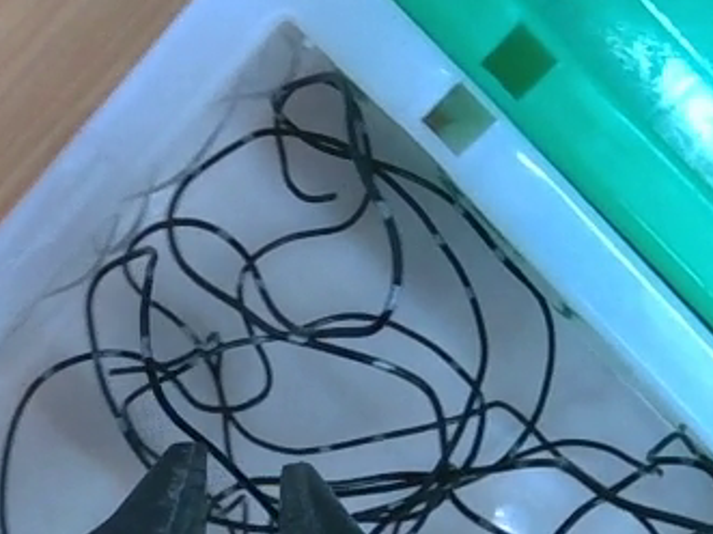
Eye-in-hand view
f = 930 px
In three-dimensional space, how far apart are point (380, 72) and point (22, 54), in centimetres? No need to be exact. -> 11 cm
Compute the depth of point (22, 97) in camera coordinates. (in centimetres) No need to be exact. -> 20 cm
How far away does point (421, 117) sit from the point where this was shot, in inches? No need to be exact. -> 5 in
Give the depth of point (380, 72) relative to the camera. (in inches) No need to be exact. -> 5 in
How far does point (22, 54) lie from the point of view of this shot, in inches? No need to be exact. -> 8 in
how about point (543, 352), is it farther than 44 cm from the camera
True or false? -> false
